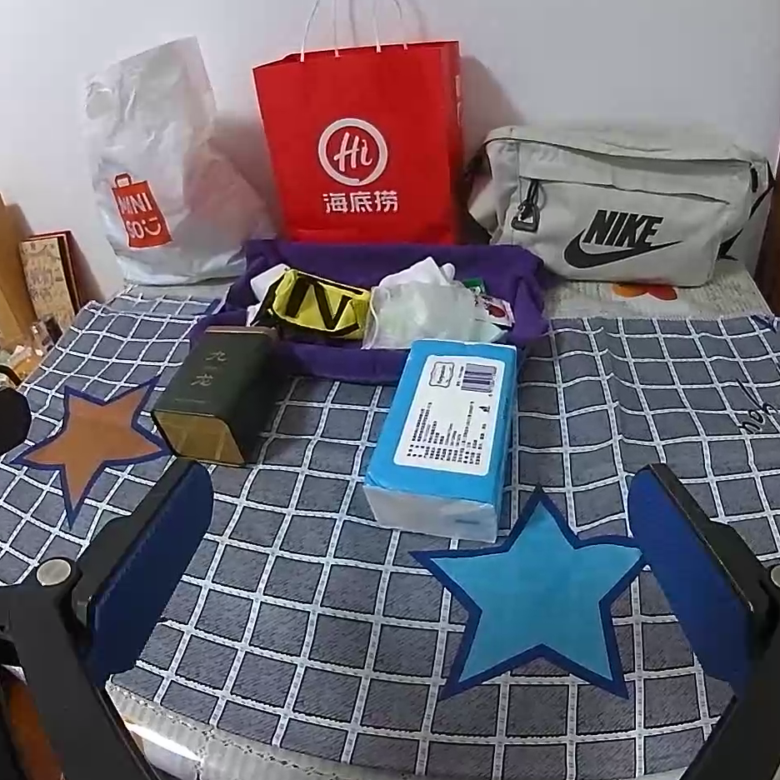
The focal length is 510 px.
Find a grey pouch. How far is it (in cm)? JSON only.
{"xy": [649, 202], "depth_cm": 54.1}
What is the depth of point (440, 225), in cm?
62.0
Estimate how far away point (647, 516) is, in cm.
10.1
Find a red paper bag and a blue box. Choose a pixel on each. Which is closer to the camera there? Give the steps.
Red paper bag: at (362, 127), depth ~ 56.0 cm
Blue box: at (436, 473), depth ~ 32.8 cm
Compare the depths: 32.8 < 56.0
Closer to the camera: blue box
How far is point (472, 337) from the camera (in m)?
0.488
